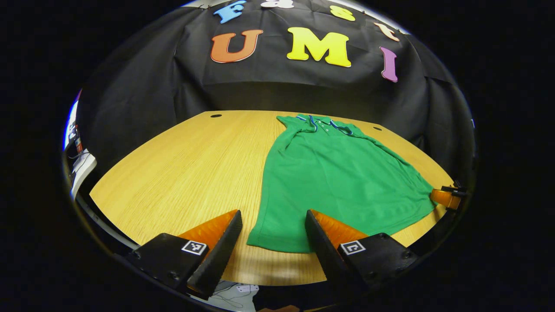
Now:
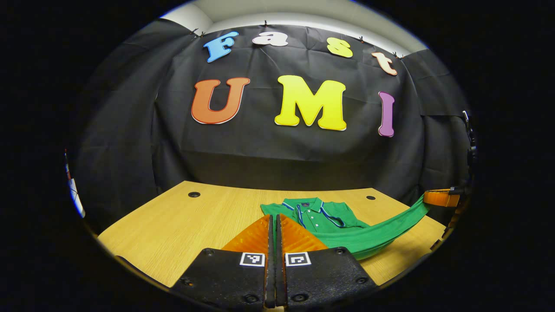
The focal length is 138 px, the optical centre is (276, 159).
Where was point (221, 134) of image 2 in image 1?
[239, 68]
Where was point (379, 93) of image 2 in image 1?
[380, 47]
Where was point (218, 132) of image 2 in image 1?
[236, 67]
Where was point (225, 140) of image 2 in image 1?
[244, 72]
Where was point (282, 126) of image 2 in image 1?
[293, 60]
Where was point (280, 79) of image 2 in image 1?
[289, 29]
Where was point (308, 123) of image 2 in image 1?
[317, 58]
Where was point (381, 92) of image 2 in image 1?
[382, 47]
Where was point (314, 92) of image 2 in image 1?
[320, 39]
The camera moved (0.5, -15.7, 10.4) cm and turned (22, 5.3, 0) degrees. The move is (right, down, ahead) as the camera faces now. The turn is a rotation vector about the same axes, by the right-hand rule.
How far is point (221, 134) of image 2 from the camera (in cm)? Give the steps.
Match in image 1: (239, 68)
Lens distortion: too large to triangulate
Depth ≈ 56.5 cm
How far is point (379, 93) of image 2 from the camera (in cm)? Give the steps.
Match in image 1: (380, 47)
Lens distortion: too large to triangulate
Depth ≈ 51.1 cm
